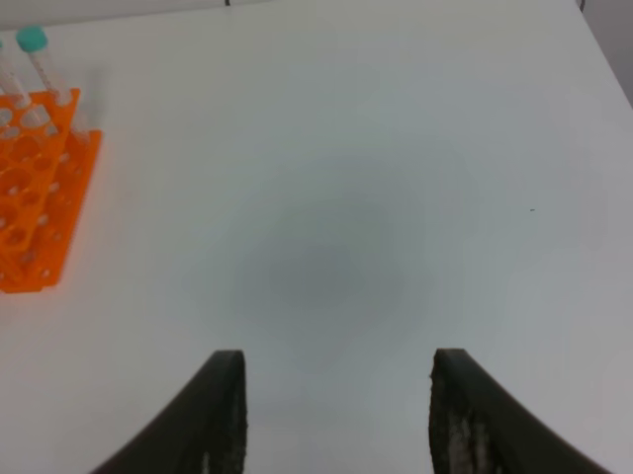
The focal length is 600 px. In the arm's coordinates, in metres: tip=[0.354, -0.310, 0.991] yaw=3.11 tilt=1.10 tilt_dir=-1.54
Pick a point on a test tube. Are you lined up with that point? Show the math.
Test tube: at (32, 39)
Going straight down, the gripper lands: below the picture
Gap right in the picture ≈ -0.219 m
Gap up in the picture ≈ 0.352 m
Picture right, in the arm's axes = (cos(yaw), sin(yaw)) = (cos(3.11), sin(3.11)) = (-1.000, 0.032)
Picture up, in the arm's axes = (-sin(yaw), cos(yaw)) = (-0.032, -1.000)
Move = gap right × picture right + gap up × picture up = -0.219 × (-1.000, 0.032) + 0.352 × (-0.032, -1.000) = (0.208, -0.359) m
New position = tip + move = (0.354, -0.310) + (0.208, -0.359) = (0.562, -0.669) m
Distance to move = √(0.208² + (-0.359)²) = 0.415 m
Lined up (within 0.02 m)? 0.415 ≥ 0.02, so no
